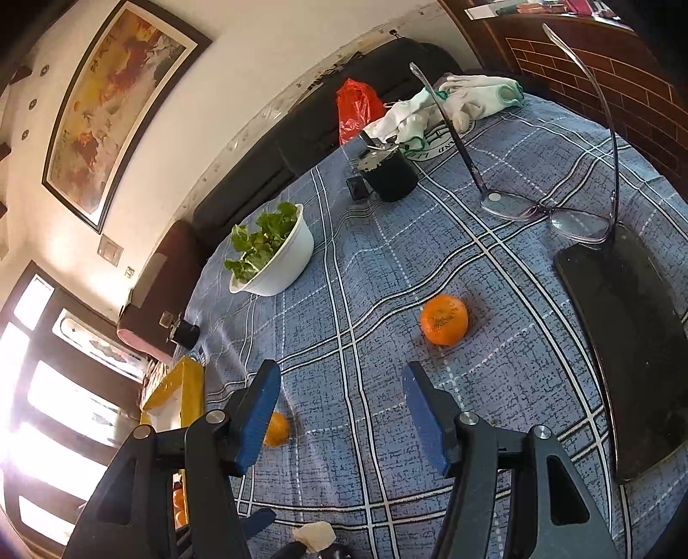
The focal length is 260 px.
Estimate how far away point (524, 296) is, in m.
0.147
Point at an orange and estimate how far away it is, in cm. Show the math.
Position in the image: (443, 315)
Endpoints: (444, 293), (444, 345)
Apparent span = 345 − 293 = 52 px
Actual span ≈ 3.5 cm
Depth = focal length × actual span ÷ apparent span = 260 × 3.5 ÷ 52 = 17.5 cm
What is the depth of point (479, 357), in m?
0.154
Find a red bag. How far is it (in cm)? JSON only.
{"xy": [359, 105], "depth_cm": 72.6}
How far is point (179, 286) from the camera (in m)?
1.459
